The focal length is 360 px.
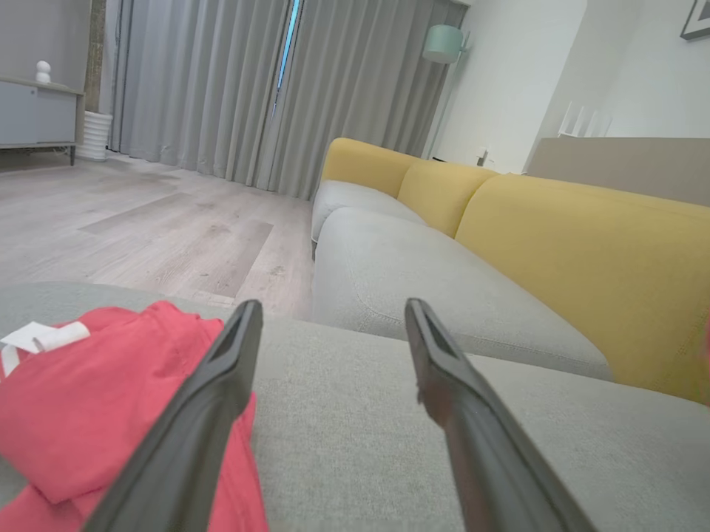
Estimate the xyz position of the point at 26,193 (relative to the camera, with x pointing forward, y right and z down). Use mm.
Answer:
(1630, -1597, -359)

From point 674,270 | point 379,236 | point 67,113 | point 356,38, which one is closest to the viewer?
point 674,270

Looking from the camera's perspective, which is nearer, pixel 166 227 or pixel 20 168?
pixel 166 227

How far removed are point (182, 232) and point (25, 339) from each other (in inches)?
65.72

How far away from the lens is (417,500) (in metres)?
0.23

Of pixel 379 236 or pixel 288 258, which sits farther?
pixel 288 258

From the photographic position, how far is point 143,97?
125.87 inches

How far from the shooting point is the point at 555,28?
190.2 centimetres

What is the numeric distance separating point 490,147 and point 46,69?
283.3cm

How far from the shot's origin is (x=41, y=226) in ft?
4.40

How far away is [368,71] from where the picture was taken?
3.39 metres

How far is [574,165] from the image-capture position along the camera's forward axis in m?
1.55

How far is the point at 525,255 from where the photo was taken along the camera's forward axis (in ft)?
3.89

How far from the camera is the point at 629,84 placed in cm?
171.2

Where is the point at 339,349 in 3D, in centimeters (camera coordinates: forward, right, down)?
(39.5, -1.7, 9.2)

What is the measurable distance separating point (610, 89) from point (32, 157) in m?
3.50

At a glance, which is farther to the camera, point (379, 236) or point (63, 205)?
point (63, 205)

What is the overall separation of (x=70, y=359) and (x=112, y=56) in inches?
153.65

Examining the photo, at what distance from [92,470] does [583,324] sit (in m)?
0.99

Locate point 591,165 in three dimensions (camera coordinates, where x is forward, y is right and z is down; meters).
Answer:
(1.458, 0.914, -0.387)

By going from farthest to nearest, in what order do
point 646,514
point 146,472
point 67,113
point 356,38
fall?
point 356,38 → point 67,113 → point 646,514 → point 146,472

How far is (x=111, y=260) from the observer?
48.89 inches

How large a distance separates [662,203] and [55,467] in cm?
112.4
